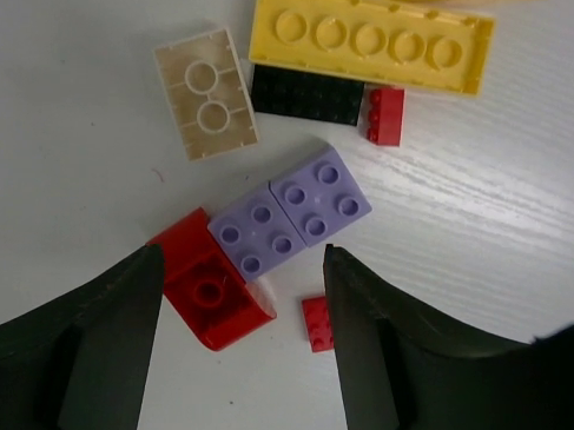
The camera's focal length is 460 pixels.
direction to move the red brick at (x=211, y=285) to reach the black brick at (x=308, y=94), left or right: right
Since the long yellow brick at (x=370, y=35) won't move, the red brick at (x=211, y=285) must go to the right in the image to meet it.
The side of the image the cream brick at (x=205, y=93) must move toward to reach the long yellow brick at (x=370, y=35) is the right.
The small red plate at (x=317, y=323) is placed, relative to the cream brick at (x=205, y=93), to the right in this shot.
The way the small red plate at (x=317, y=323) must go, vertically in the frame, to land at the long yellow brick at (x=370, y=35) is up.
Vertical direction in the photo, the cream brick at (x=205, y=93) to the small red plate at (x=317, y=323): down.
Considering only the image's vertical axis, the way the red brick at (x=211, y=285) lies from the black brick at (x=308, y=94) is down.
